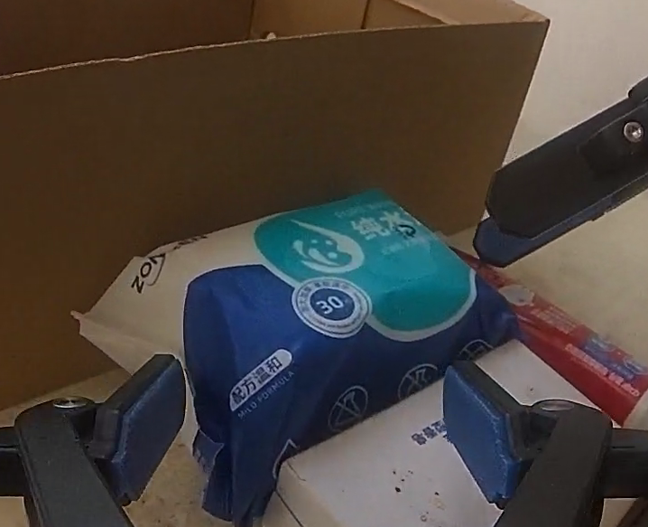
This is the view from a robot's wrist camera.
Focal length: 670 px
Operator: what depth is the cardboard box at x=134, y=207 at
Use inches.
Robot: 7.5 inches
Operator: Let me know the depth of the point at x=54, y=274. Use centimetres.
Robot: 18.4 centimetres
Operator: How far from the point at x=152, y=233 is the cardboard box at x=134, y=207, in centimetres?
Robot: 1.2 centimetres
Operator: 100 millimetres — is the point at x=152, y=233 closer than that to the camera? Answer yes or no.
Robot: No
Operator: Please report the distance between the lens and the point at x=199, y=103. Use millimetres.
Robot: 182 millimetres
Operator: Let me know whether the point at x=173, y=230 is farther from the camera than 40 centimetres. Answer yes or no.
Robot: No
